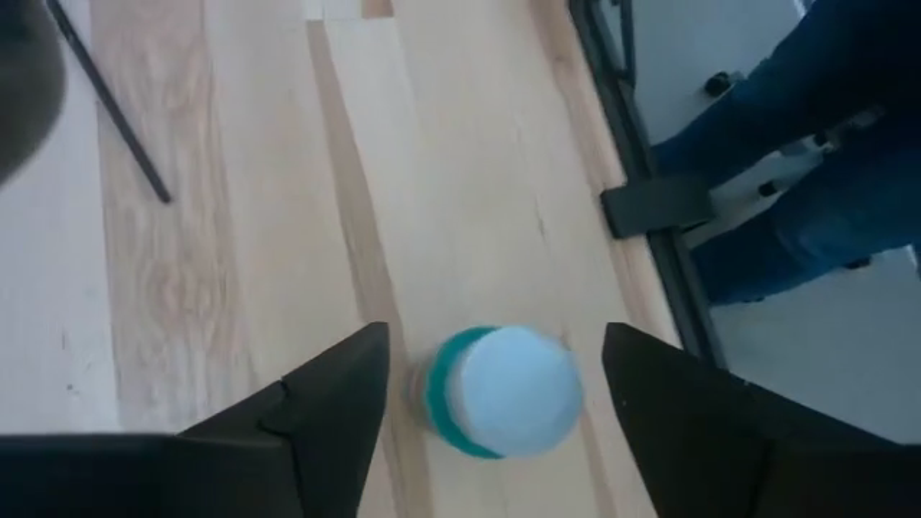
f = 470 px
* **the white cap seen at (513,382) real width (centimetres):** 2.8
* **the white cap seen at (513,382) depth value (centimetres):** 10.1
